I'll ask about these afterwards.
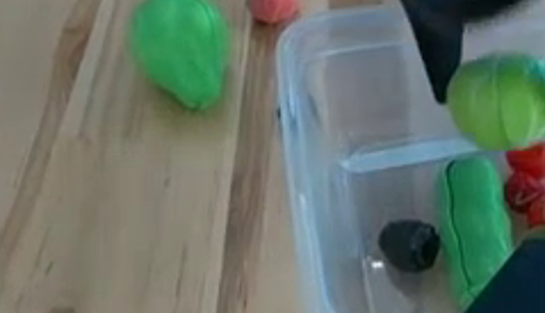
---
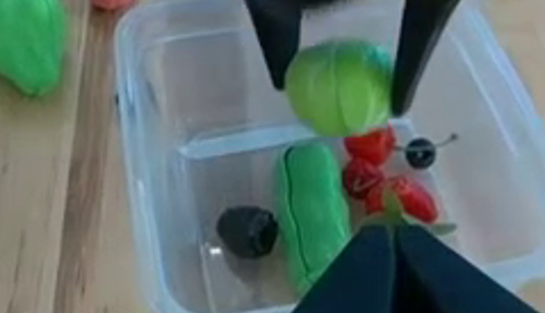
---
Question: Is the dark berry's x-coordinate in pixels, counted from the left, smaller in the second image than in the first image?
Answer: Yes.

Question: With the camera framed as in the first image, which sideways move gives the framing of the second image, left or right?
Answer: Right.

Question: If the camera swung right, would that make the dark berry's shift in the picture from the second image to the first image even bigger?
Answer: No.

